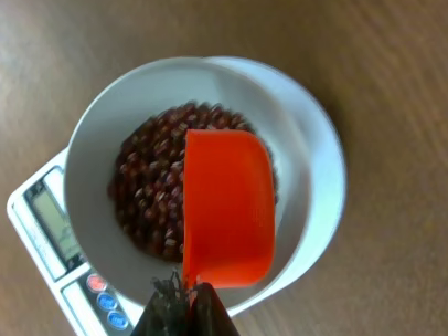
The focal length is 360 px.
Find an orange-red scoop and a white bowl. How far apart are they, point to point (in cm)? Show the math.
Orange-red scoop: pixel (230, 192), depth ≈ 11.1 cm
White bowl: pixel (173, 81), depth ≈ 18.5 cm
Offset in the image plane ≈ 5.6 cm
Depth offset = 18.5 − 11.1 = 7.4 cm
Distance = √(offset in the image plane² + depth offset²) = √(5.6² + 7.4²) = 9.3 cm
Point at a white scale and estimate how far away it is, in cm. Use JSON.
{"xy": [102, 314], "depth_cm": 25.0}
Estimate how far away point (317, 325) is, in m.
0.236
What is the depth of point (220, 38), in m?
0.248
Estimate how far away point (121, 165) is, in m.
0.210
